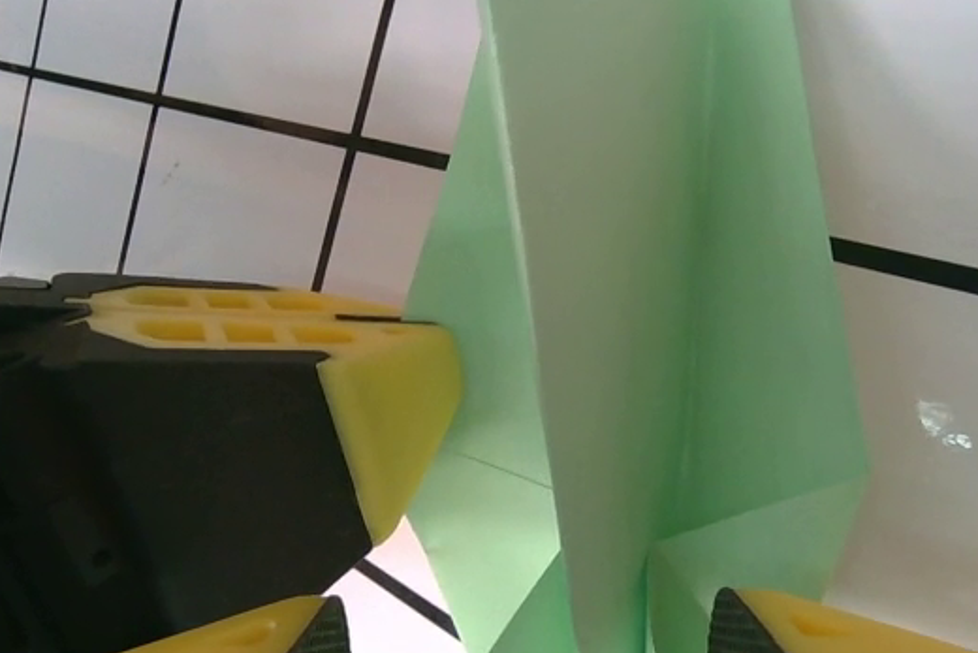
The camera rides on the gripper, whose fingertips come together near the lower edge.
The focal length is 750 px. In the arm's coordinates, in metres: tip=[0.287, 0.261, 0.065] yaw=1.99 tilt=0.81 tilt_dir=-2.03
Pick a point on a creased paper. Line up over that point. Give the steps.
Creased paper: at (644, 275)
Where the gripper would land: (671, 578)
Error right in the picture ≈ 0.005 m (measured parallel to the ground, though from here the point appears left of the landing spot)
Error up in the picture ≈ 0.050 m
Picture right, in the arm's axes = (cos(yaw), sin(yaw)) = (cos(1.99), sin(1.99)) = (-0.407, 0.913)
Picture up, in the arm's axes = (-sin(yaw), cos(yaw)) = (-0.913, -0.407)
Move = error right × picture right + error up × picture up = 0.005 × (-0.407, 0.913) + 0.050 × (-0.913, -0.407) = (-0.048, -0.016) m
Goal = tip + move = (0.287, 0.261) + (-0.048, -0.016) = (0.239, 0.245) m
Distance to move = √((-0.048)² + (-0.016)²) = 0.051 m
Lined up before the move (within 0.02 m)? 0.051 ≥ 0.02, so no
